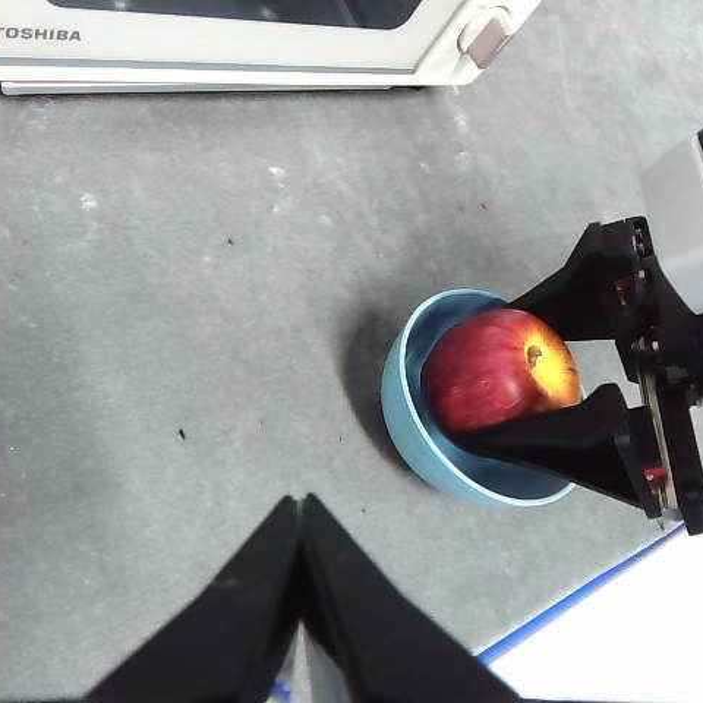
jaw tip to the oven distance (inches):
12.8
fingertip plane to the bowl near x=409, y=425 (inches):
7.7
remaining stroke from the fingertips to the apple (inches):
8.0
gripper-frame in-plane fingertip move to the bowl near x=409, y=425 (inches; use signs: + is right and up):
2.1, -3.2
